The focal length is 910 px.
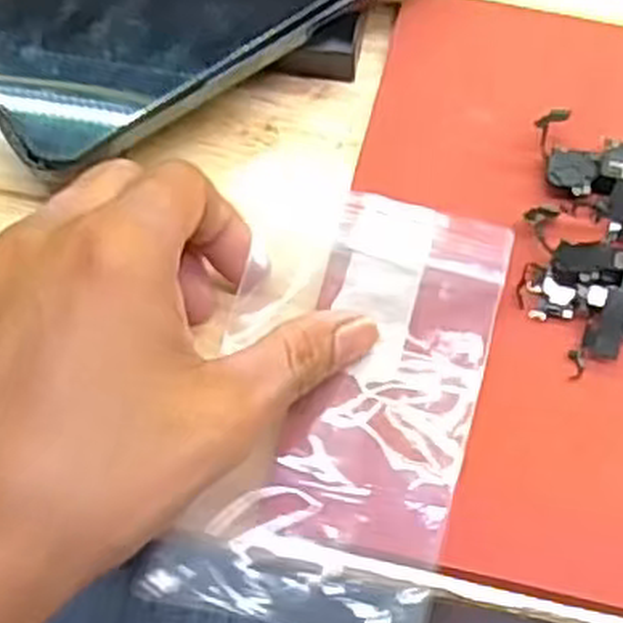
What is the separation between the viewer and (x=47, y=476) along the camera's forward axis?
212 mm

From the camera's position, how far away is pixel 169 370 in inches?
9.10

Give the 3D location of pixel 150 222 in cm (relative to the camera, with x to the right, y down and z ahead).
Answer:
(-3.9, -2.1, 23.3)

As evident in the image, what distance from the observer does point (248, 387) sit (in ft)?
0.803

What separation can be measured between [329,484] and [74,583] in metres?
0.079

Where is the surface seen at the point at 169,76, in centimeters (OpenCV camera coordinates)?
(-4.3, -7.3, 30.3)

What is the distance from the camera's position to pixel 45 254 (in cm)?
22.8

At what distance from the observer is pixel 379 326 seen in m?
0.287

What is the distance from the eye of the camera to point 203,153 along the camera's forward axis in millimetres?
318

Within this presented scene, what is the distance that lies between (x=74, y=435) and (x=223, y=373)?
1.69 inches

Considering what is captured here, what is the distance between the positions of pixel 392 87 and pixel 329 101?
0.023 meters

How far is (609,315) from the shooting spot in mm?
272

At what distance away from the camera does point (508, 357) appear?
0.279 metres

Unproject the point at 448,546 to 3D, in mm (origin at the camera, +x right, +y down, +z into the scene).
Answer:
(39, 67, 251)

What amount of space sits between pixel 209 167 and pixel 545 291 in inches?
4.67

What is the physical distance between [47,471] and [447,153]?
6.49 inches

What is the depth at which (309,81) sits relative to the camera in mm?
331

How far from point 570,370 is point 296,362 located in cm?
8.6
